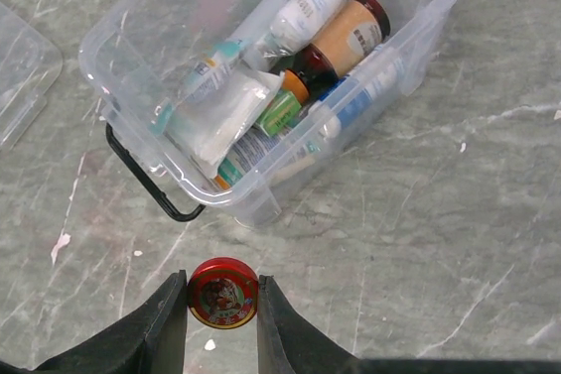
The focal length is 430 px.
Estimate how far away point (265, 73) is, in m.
0.347
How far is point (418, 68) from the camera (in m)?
0.322
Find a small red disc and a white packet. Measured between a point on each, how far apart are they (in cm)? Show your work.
Small red disc: at (223, 280), depth ≈ 14.9 cm
White packet: at (209, 123), depth ≈ 34.9 cm
Offset in the image plane ≈ 10.5 cm
Depth offset = 34.9 − 14.9 = 20.0 cm
Straight-line distance = √(offset in the image plane² + depth offset²) = √(10.5² + 20.0²) = 22.6 cm
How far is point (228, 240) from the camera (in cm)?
37.9
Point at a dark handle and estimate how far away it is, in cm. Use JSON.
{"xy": [183, 217], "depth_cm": 38.8}
